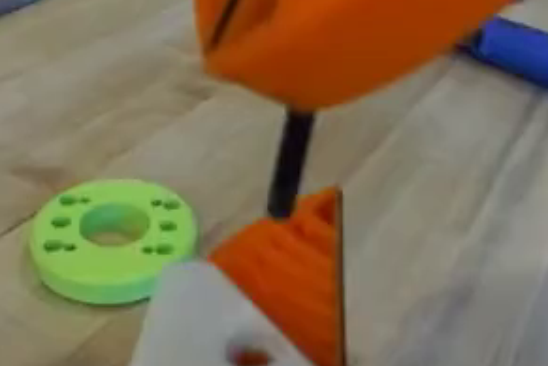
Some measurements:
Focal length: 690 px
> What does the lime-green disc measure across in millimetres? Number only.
86
